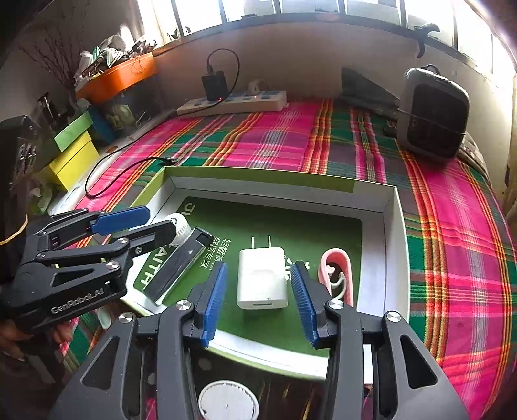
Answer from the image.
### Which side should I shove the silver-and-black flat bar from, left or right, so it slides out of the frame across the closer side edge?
right

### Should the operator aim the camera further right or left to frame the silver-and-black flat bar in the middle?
left

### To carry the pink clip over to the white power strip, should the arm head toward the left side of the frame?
yes

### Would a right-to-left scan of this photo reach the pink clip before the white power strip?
yes

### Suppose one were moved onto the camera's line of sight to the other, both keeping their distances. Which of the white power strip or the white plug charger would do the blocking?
the white plug charger

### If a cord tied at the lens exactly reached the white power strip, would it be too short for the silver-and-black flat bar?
no

